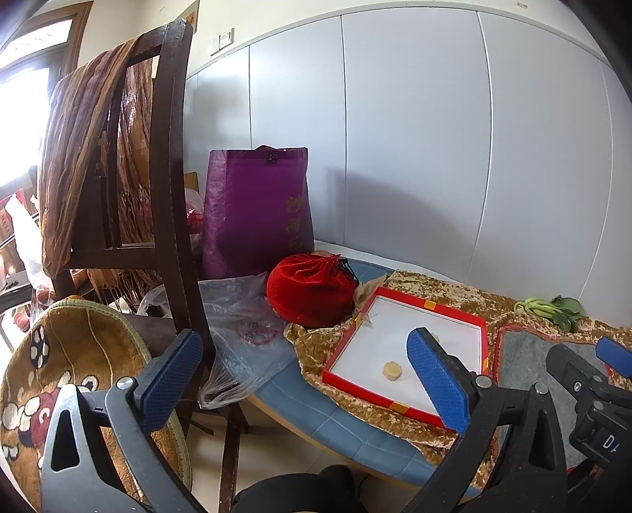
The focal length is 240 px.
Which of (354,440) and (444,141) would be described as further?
(444,141)

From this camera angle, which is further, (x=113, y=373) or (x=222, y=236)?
(x=222, y=236)

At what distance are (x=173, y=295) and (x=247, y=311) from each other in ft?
0.573

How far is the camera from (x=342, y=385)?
308 millimetres

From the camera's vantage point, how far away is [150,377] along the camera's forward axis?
0.070 m

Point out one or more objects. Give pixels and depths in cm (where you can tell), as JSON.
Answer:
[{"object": "striped cloth", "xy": [75, 146]}, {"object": "dark wooden chair", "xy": [165, 190], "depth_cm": 26.0}]

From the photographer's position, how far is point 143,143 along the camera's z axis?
0.309m

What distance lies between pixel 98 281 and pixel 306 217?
20.45 inches

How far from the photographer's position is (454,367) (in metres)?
0.071

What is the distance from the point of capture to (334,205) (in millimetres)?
725

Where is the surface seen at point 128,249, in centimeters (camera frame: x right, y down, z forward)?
(-25.3, -1.2, 28.4)

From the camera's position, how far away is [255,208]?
1.506 ft

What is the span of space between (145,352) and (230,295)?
0.224m

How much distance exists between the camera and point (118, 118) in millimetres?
244

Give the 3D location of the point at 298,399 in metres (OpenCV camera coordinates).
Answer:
(-0.008, 0.206, 0.312)

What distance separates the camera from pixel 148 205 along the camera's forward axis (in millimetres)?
365

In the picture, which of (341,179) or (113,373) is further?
(341,179)

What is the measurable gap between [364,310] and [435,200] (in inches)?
13.24
